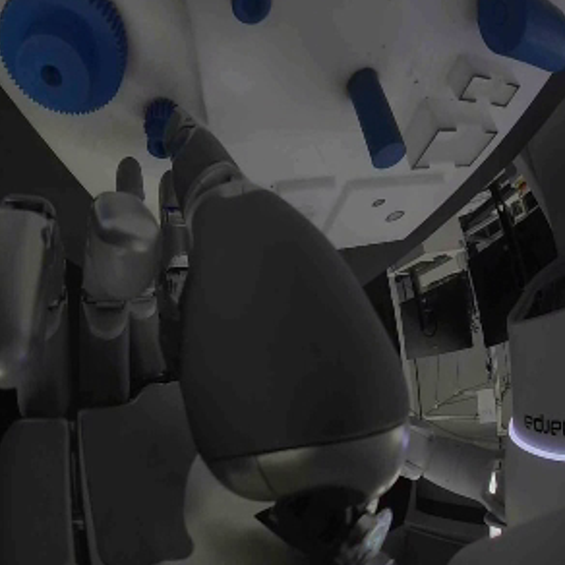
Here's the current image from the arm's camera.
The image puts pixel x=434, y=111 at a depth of 14.7 cm.
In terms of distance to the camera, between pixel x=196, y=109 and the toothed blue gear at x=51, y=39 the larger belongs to pixel x=196, y=109.
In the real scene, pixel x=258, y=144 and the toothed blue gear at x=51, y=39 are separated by 13.1 cm, point to point.
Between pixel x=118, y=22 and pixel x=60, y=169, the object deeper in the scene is pixel x=60, y=169.
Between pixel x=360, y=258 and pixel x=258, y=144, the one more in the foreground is pixel x=258, y=144.
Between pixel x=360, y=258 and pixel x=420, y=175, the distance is 22.2 cm.
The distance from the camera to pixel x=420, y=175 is 23.1 cm.
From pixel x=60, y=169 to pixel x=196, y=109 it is 11.8 cm.
